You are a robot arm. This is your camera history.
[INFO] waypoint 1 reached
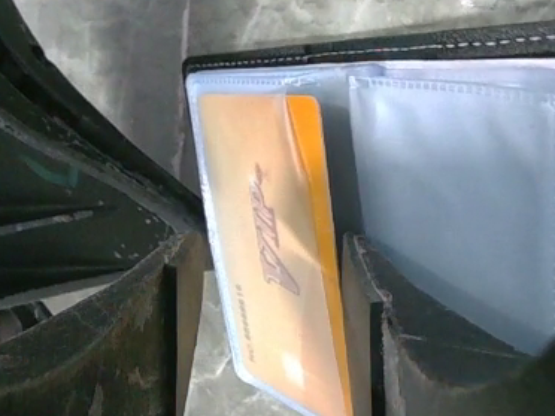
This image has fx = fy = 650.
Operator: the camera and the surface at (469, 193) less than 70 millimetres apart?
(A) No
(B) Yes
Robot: A
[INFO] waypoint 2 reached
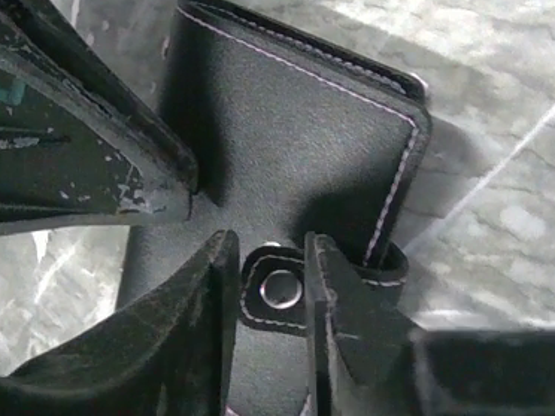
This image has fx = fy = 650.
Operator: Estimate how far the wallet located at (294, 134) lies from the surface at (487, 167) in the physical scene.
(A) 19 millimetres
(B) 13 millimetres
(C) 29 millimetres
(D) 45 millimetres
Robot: D
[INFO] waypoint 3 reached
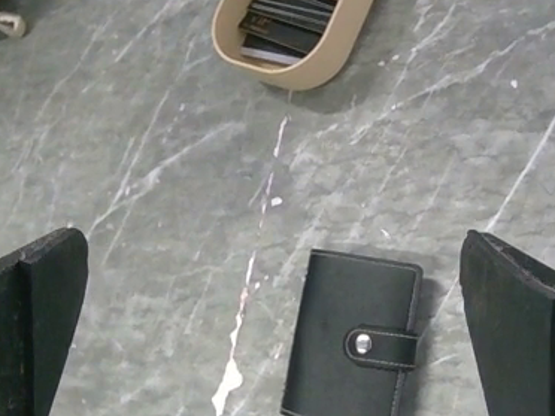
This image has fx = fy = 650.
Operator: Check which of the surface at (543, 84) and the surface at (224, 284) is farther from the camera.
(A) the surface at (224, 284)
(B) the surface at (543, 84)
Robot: A
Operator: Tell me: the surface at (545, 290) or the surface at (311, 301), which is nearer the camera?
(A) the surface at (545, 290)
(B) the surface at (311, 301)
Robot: A
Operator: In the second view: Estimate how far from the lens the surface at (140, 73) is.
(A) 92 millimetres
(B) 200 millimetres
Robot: B
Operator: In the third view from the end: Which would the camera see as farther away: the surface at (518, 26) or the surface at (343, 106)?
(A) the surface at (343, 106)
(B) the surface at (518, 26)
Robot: A
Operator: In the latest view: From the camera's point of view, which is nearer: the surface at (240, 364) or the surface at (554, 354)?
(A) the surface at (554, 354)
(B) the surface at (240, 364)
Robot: A
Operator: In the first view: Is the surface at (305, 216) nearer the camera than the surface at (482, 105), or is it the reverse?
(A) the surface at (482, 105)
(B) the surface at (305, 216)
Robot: A
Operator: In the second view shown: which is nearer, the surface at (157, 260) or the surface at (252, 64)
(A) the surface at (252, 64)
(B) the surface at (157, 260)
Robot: A
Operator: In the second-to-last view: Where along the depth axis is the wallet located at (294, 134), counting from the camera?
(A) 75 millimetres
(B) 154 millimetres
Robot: B
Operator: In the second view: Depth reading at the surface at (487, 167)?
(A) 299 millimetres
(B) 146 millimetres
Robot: B
